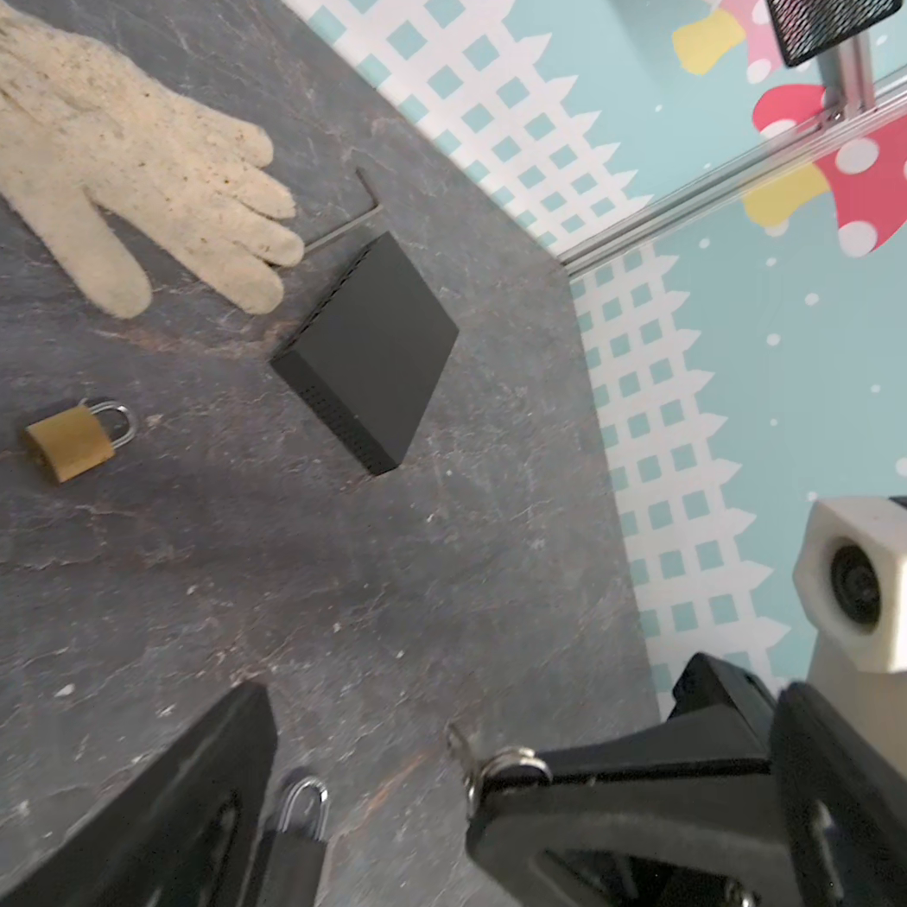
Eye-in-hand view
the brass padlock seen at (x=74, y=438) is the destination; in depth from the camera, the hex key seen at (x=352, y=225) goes closer
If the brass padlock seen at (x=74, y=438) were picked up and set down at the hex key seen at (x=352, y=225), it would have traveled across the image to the right.
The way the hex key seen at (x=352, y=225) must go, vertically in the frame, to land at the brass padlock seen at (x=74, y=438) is down.
